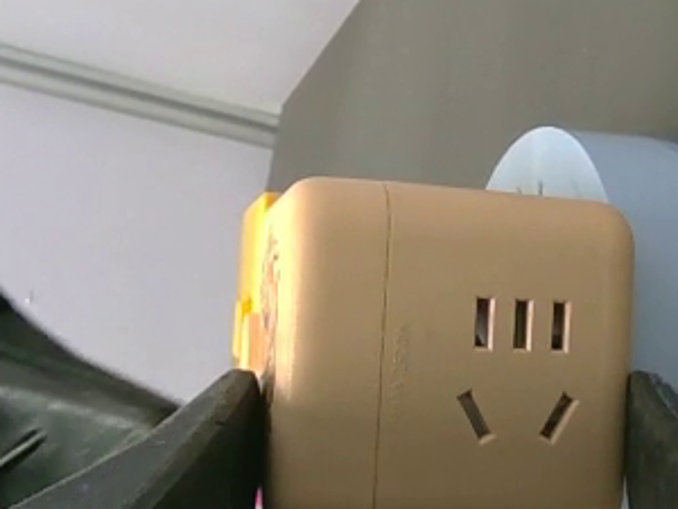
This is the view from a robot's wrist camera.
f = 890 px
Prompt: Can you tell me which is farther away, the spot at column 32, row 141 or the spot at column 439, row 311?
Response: The spot at column 32, row 141.

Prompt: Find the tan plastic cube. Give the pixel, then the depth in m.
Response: column 453, row 376, 0.129m

